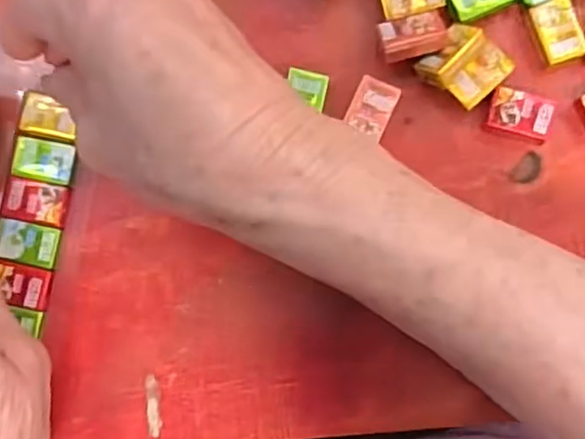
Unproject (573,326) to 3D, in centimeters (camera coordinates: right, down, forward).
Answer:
(8.2, 3.2, 18.7)

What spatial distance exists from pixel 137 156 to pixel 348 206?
0.07 m

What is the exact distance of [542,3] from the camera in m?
0.26

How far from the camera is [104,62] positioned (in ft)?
0.63

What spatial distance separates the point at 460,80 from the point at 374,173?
0.08 metres

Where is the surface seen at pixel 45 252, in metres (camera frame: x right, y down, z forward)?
(-0.099, 0.014, 0.255)

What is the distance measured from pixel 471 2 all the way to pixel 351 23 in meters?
0.05

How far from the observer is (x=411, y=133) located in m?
0.26

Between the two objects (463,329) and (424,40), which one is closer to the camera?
(463,329)

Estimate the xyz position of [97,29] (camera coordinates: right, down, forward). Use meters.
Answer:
(-0.057, -0.055, 0.190)

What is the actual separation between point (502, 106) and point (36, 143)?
7.40 inches

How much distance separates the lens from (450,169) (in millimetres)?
263

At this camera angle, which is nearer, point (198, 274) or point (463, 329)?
point (463, 329)

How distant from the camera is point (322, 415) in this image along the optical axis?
25.4 centimetres

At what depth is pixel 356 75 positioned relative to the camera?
0.26m

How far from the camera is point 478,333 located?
7.47 inches

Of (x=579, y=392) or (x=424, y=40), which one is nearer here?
(x=579, y=392)

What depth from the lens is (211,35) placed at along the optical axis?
202mm

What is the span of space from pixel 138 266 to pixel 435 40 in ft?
0.49

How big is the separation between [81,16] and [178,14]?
2.8 centimetres

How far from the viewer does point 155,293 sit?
26.1 cm
